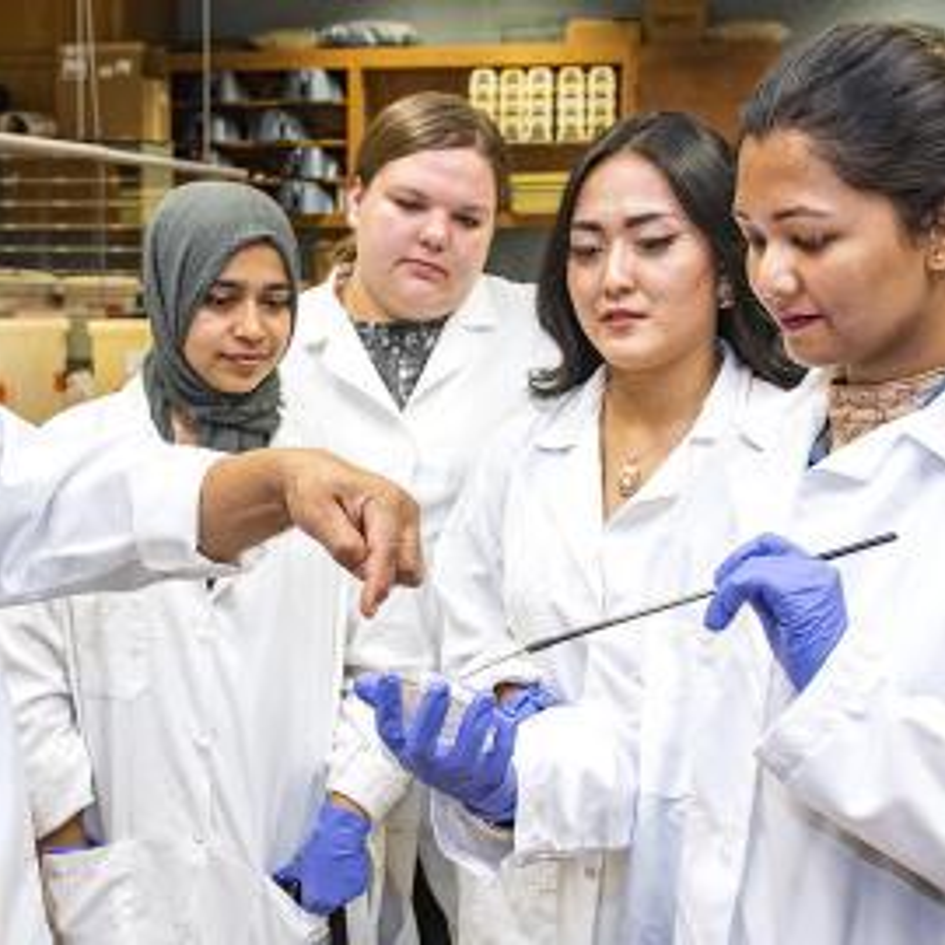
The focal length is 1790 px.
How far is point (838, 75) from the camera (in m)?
1.191
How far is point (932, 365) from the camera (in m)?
1.242
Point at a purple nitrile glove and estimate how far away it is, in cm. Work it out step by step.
Location: (456, 757)
Opposite edges: (358, 680), (512, 785)
Size in the image = √((512 - 358)² + (785 - 680)²) = 186 px
True size ≈ 14.5 cm
Distance from the camera = focal length · true size / size in the image = 1790 · 14.5 / 186 = 139.5 cm
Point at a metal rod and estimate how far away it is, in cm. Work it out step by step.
Location: (659, 607)
Opposite edges: (463, 673), (897, 533)
Size in the image = √((897 - 463)² + (673 - 533)²) = 456 px
True size ≈ 31.0 cm
Distance from the camera = focal length · true size / size in the image = 1790 · 31.0 / 456 = 121.7 cm
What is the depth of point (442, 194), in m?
1.917
